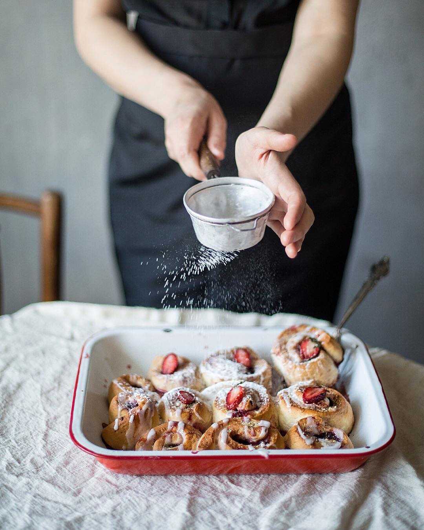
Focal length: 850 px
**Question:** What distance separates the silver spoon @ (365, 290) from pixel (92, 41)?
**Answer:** approximately 53.1 centimeters

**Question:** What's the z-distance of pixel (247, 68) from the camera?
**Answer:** approximately 116.5 centimeters

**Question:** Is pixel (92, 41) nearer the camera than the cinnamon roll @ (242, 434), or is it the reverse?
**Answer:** the cinnamon roll @ (242, 434)

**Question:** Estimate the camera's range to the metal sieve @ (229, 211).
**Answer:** approximately 86.2 centimeters

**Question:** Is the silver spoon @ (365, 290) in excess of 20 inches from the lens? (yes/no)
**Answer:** yes

